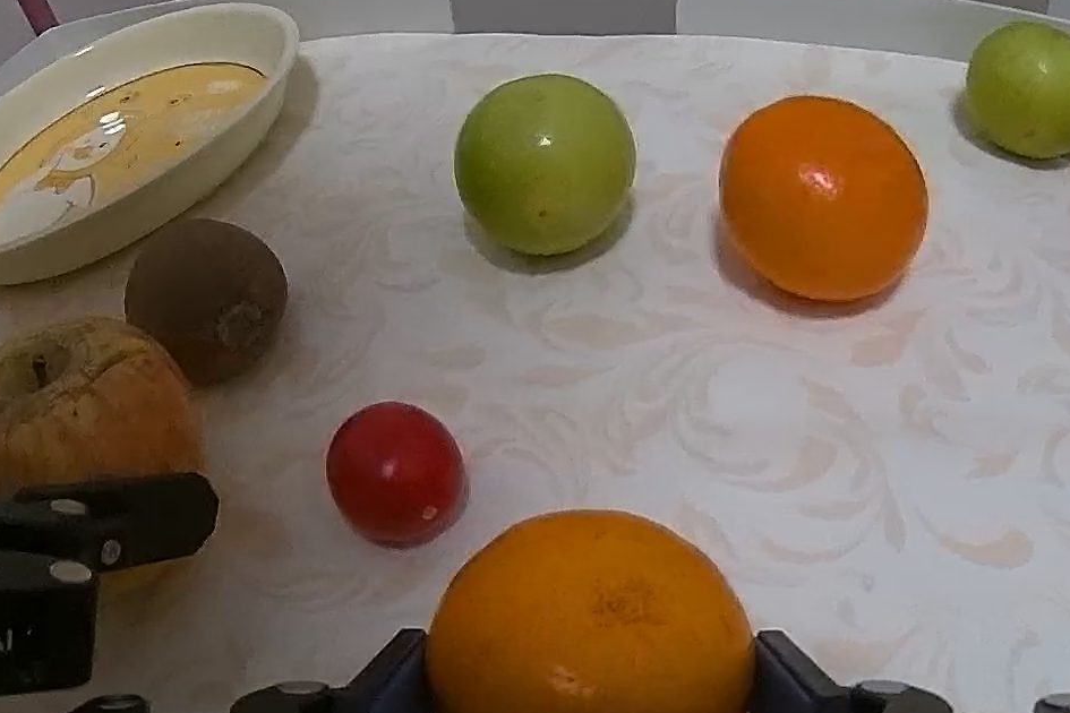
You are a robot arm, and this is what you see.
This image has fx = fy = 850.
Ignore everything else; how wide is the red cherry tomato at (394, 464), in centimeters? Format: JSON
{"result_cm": 3}
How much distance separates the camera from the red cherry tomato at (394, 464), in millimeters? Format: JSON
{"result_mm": 185}
